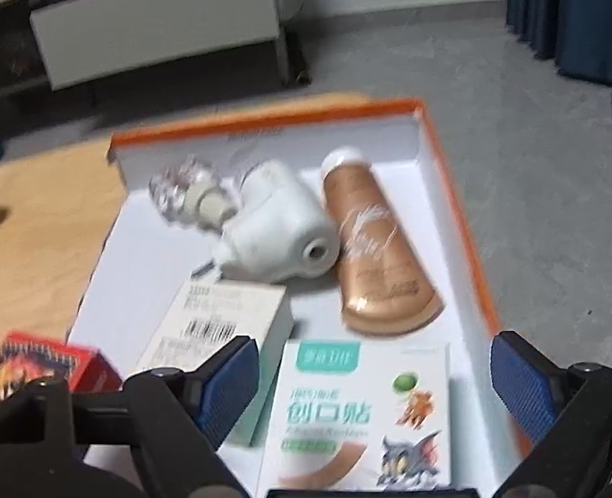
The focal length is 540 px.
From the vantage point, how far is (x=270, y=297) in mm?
260

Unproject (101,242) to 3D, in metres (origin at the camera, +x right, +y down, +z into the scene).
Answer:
(-0.146, -0.003, 0.364)

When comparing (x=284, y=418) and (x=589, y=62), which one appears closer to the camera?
(x=284, y=418)

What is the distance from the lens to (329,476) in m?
0.184

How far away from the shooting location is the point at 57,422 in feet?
0.251

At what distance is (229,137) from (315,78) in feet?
3.771

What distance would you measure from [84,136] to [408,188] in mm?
1281

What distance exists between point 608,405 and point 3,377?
7.61 inches

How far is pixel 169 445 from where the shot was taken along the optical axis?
7.5 cm

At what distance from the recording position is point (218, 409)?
10.9cm

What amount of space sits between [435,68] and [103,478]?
148.9cm

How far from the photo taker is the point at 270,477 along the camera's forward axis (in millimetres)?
186

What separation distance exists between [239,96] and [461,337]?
1270mm

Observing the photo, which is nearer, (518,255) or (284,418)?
(284,418)

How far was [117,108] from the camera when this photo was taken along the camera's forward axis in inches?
58.62

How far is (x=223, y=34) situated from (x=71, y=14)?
1.252ft

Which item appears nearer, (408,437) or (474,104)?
(408,437)

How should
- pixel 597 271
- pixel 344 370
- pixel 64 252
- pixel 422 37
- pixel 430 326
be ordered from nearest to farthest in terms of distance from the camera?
pixel 344 370, pixel 430 326, pixel 64 252, pixel 597 271, pixel 422 37

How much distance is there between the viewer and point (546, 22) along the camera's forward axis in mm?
1302

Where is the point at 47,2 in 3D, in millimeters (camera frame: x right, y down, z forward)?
(-706, -629, 1194)

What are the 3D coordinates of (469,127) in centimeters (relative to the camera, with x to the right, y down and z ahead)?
(36.4, -27.2, 114.6)

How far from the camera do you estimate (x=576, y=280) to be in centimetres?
76.9

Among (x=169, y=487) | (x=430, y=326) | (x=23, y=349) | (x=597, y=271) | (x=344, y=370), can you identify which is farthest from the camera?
(x=597, y=271)
